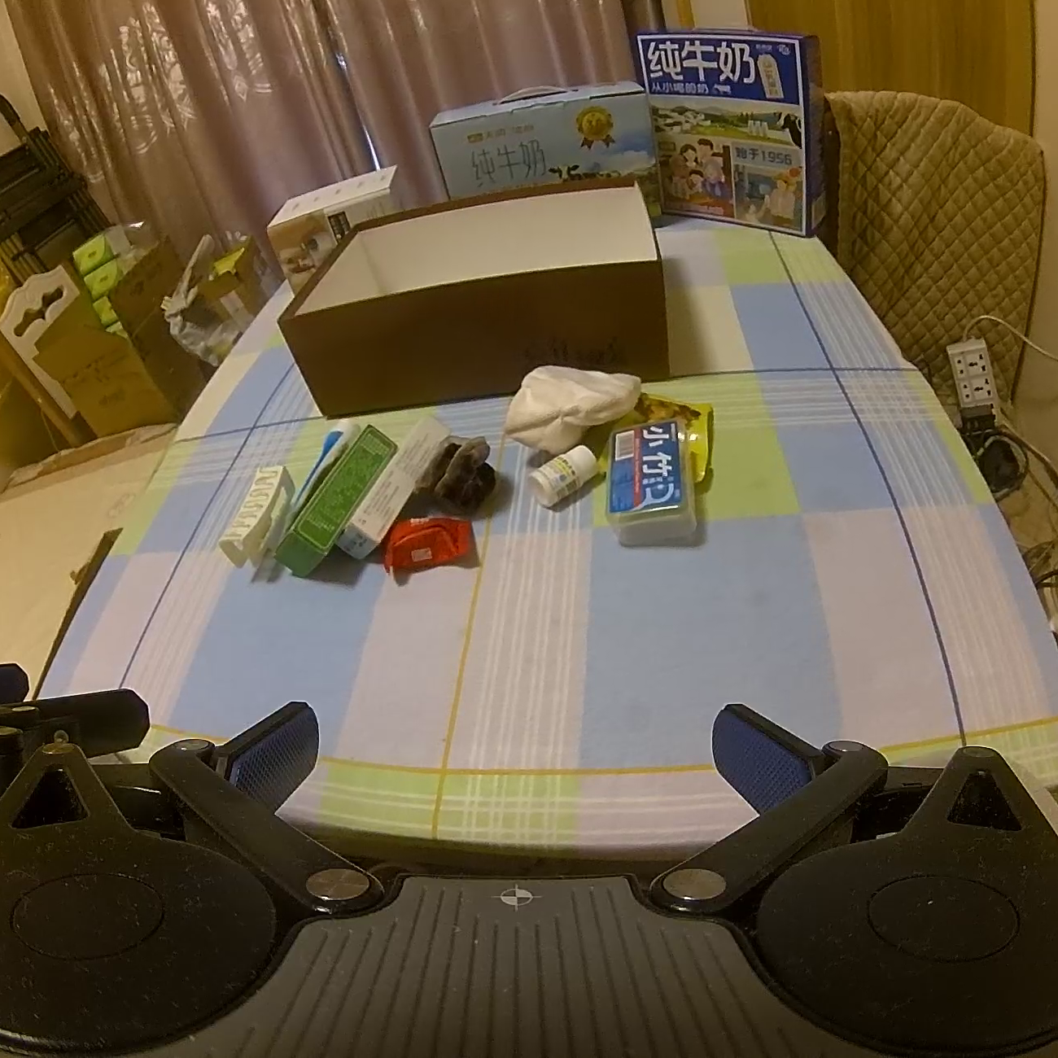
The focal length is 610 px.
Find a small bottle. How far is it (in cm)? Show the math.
Location: (564, 475)
Edge pixels: (534, 493), (594, 456)
Size in pixels = sqrt((594 - 534)^2 + (493 - 456)^2) = 70 px
Physical size ≈ 5.3 cm
Distance from the camera = focal length * physical size / size in pixels = 610 * 5.3 / 70 = 46.2 cm
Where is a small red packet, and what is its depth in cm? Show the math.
Location: (419, 541)
Edge pixels: (384, 546), (472, 541)
Size in pixels = sqrt((472 - 384)^2 + (546 - 541)^2) = 88 px
Physical size ≈ 6.1 cm
Distance from the camera = focal length * physical size / size in pixels = 610 * 6.1 / 88 = 42.3 cm
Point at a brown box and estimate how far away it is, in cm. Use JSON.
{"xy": [437, 303], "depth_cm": 47.3}
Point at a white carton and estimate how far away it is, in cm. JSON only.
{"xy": [374, 516], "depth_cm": 42.3}
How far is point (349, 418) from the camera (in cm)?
58.0
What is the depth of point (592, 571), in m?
0.399
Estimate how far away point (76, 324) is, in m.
1.069
